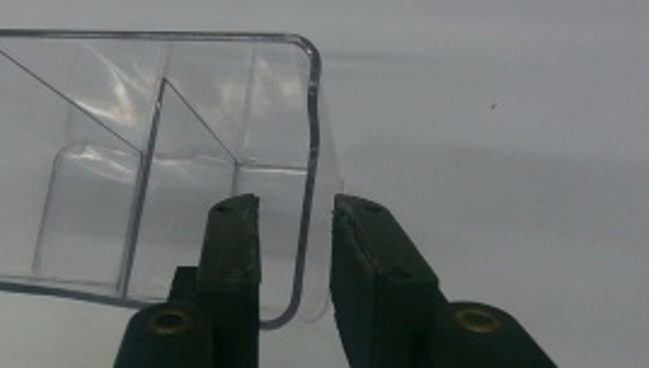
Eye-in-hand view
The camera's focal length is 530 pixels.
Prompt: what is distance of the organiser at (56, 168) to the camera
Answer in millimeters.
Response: 223

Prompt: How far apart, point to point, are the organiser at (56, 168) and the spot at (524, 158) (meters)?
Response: 0.193

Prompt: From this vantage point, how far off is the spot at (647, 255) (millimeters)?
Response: 194

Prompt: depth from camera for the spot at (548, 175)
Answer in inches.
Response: 8.0

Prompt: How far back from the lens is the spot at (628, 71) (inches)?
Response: 8.3

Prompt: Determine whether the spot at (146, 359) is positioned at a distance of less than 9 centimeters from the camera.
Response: Yes

